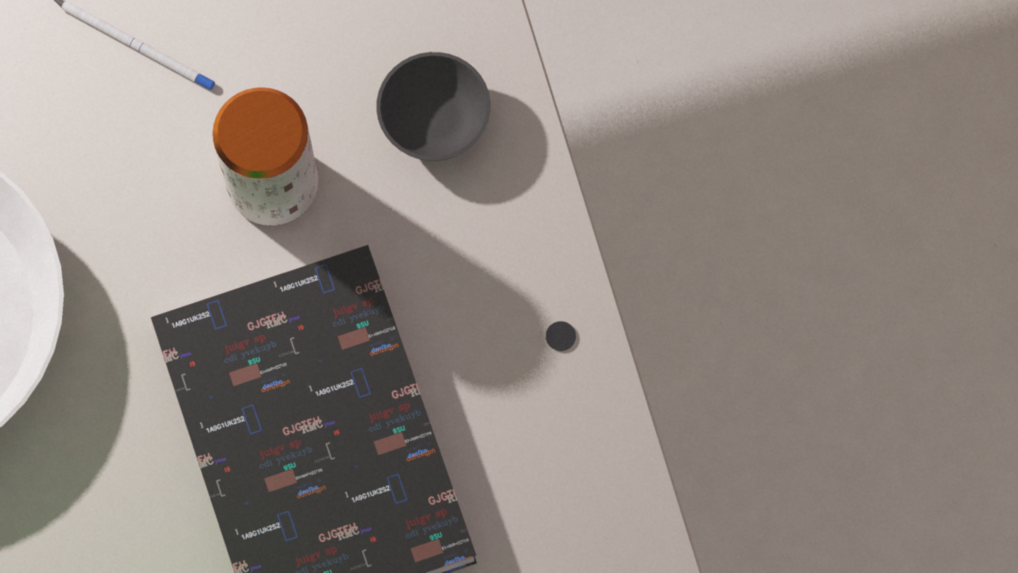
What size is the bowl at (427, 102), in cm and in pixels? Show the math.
Actual span ≈ 8.1 cm
Edge pixels: (385, 77), (481, 135)
Span in pixels = √((481 − 385)² + (135 − 77)²) = 112 px
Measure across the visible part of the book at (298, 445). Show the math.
Actual span ≈ 16.1 cm
Edge pixels: (203, 477), (423, 403)
Span in pixels = √((423 − 203)² + (477 − 403)²) = 232 px
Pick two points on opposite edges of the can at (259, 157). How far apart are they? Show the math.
Actual span ≈ 6.4 cm
Edge pixels: (220, 167), (311, 145)
Span in pixels = √((311 − 220)² + (167 − 145)²) = 94 px
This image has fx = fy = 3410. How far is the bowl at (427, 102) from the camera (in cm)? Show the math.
Depth = focal length × actual span ÷ span in pixels = 3410 × 8.1 ÷ 112 = 246.6 cm
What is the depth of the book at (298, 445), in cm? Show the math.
Depth = focal length × actual span ÷ span in pixels = 3410 × 16.1 ÷ 232 = 236.6 cm
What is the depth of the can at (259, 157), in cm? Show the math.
Depth = focal length × actual span ÷ span in pixels = 3410 × 6.4 ÷ 94 = 232.2 cm
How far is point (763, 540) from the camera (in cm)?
322.4
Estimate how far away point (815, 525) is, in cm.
322.7
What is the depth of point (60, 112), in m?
2.47
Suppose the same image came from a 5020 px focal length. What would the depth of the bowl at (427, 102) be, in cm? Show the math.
Depth = focal length × actual span ÷ span in pixels = 5020 × 8.1 ÷ 112 = 363.1 cm
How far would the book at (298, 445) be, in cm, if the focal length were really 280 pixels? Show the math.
Depth = focal length × actual span ÷ span in pixels = 280 × 16.1 ÷ 232 = 19.4 cm
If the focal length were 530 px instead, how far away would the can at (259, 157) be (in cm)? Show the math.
Depth = focal length × actual span ÷ span in pixels = 530 × 6.4 ÷ 94 = 36.1 cm
